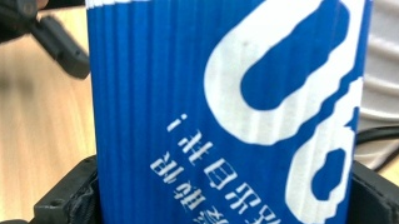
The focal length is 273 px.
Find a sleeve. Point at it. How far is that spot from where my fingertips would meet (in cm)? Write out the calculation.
Where the fingertips would meet: pixel (213, 165), depth ≈ 11.2 cm
Sleeve: pixel (222, 144), depth ≈ 5.1 cm
Ahead = object depth - fingertip depth = 5.1 - 11.2 = -6.1 cm
Right of the fingertips ≈ -0.3 cm
Down from the fingertips ≈ -0.8 cm
Distance = sqrt(ahead^2 + right^2 + down^2) = sqrt((-6.1)^2 + (-0.3)^2 + (-0.8)^2) = 6.2 cm
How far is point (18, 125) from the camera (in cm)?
27.2
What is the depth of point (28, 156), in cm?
25.0
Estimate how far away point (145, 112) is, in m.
0.052
